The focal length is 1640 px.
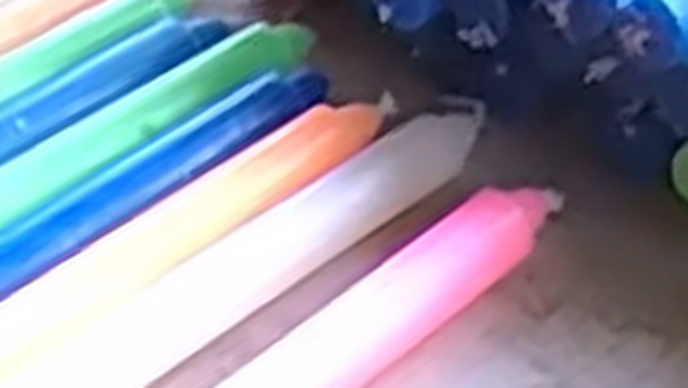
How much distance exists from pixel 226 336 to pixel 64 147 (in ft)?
0.28

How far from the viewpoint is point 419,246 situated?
46.2 centimetres

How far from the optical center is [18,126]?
49.7 centimetres

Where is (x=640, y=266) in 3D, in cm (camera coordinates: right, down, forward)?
(8.6, 2.1, 48.5)

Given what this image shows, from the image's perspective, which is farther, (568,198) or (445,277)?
(568,198)

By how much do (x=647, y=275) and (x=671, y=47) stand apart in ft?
0.23

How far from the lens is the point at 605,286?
1.576 ft

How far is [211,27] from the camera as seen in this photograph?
0.55 metres

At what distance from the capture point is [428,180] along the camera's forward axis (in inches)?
19.72

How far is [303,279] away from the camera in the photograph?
0.47m

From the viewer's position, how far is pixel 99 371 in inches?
16.90

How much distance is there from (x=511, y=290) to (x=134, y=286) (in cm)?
11.0

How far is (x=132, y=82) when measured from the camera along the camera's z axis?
1.708 ft

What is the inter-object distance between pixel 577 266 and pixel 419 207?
4.9 centimetres

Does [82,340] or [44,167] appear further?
[44,167]

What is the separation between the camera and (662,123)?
50.5 cm

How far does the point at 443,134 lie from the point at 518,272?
0.06m

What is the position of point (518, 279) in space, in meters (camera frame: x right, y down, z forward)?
(0.050, 0.025, 0.481)

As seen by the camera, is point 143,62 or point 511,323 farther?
point 143,62

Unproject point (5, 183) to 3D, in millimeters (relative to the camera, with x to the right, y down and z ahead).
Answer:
(-100, -3, 479)

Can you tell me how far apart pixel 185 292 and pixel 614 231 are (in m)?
0.13
